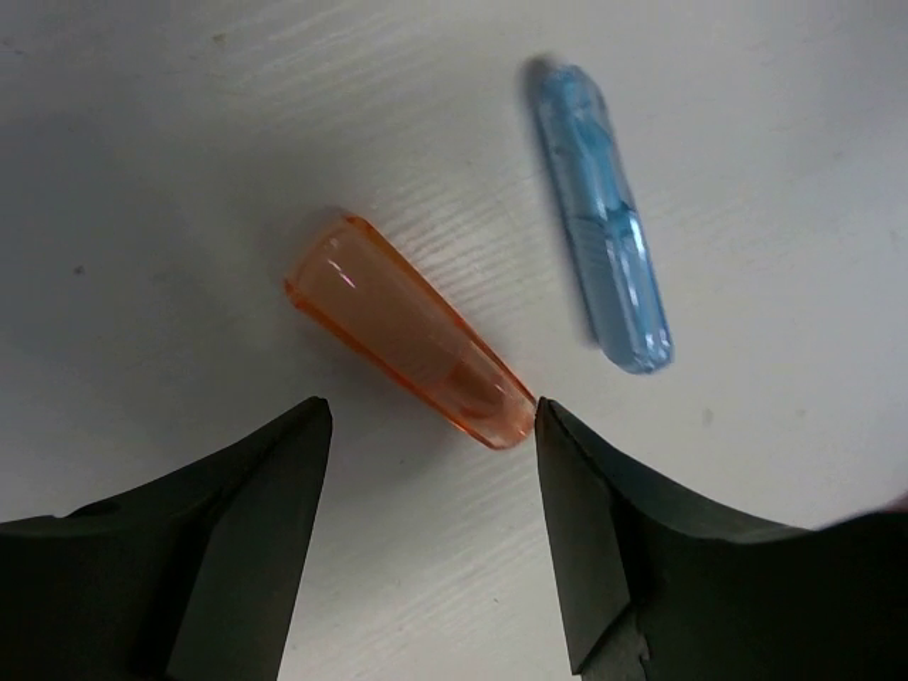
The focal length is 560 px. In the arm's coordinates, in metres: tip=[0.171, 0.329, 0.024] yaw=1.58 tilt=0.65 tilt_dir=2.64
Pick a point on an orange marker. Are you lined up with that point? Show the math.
Orange marker: at (412, 334)
Where the gripper would land if lowered vertically: (425, 404)
Error right in the image ≈ -0.004 m
Error up in the image ≈ 0.021 m
Image right, in the arm's axes = (cos(yaw), sin(yaw)) = (cos(1.58), sin(1.58)) = (-0.009, 1.000)
Image up, in the arm's axes = (-sin(yaw), cos(yaw)) = (-1.000, -0.009)
Move = error right × image right + error up × image up = -0.004 × (-0.009, 1.000) + 0.021 × (-1.000, -0.009) = (-0.021, -0.004) m
New position = tip + move = (0.171, 0.329) + (-0.021, -0.004) = (0.150, 0.325) m
Distance to move = √((-0.021)² + (-0.004)²) = 0.021 m
Lined up (within 0.02 m)? 0.021 ≥ 0.02, so no
